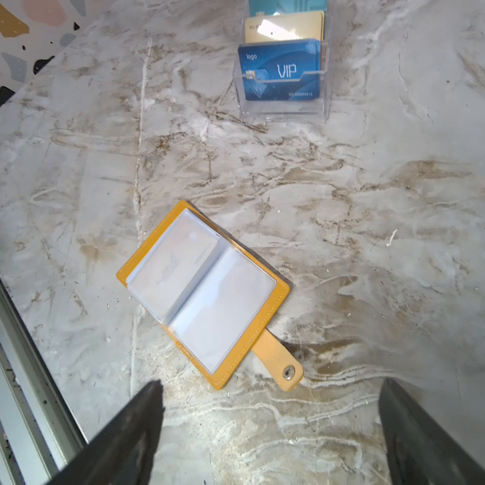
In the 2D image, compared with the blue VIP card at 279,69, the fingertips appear lower.
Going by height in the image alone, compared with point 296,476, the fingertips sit higher.
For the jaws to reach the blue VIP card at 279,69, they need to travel 0.013 meters right, 0.109 meters up and 0.283 meters forward.
